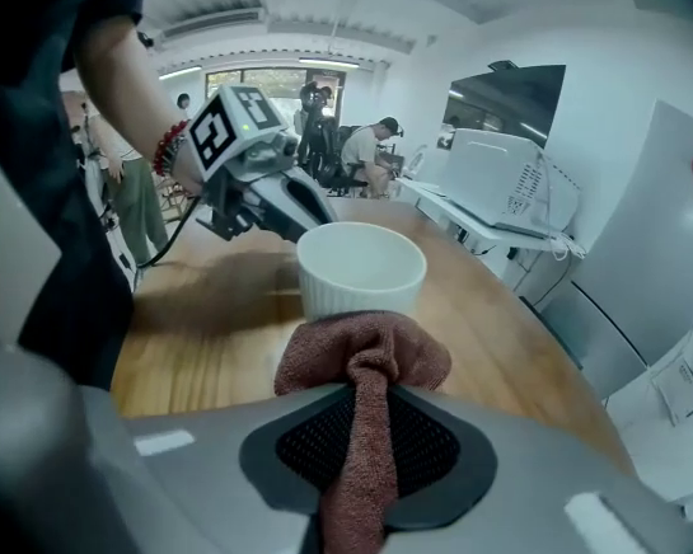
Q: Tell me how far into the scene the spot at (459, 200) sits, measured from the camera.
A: 54.0 centimetres
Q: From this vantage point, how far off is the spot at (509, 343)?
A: 18.4 centimetres
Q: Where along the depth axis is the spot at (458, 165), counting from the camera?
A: 52.1 centimetres
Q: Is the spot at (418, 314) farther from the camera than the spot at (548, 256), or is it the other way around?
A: the spot at (548, 256)
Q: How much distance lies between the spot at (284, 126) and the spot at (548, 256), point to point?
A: 161.3 centimetres
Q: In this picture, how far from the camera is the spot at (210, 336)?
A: 17.2 centimetres
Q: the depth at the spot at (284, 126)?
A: 18.3 centimetres
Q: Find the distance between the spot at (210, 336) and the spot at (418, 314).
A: 23.2 centimetres
